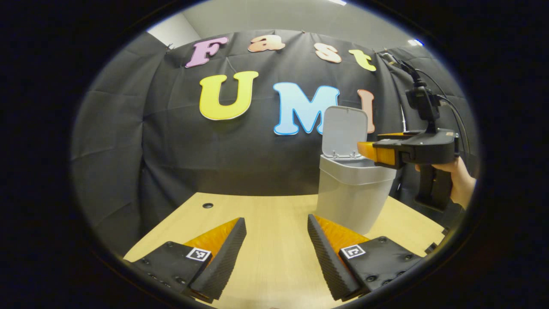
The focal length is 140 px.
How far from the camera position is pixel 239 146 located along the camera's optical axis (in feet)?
2.37

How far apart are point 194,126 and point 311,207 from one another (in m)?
0.82

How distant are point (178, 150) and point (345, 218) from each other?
92.9cm

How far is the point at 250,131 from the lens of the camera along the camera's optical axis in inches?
27.96

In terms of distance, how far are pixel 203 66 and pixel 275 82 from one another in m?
0.52

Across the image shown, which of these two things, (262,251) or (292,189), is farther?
(292,189)

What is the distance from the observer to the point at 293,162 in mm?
746

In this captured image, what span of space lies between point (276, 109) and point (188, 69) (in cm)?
73.1

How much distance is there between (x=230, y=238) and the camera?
0.09m

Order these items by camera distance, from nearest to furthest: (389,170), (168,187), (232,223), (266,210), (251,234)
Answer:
(232,223), (389,170), (251,234), (266,210), (168,187)

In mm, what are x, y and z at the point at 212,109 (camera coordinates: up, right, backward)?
(316, -340, -676)

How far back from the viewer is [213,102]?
670mm

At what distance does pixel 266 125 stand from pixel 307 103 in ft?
0.90

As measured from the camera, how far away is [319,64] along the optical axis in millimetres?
651

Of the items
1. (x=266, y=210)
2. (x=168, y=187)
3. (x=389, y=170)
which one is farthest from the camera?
(x=168, y=187)

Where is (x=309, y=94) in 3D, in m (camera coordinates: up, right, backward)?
(0.417, 0.205, -0.687)

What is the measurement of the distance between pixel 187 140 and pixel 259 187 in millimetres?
543

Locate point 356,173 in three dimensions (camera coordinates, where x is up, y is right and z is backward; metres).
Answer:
(-0.044, 0.213, -0.302)

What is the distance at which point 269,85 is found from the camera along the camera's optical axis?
672mm

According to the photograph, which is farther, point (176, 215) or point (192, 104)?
point (192, 104)

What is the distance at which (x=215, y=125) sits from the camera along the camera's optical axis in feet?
2.29

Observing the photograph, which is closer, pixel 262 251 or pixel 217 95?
pixel 262 251

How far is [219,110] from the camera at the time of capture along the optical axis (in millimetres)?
680
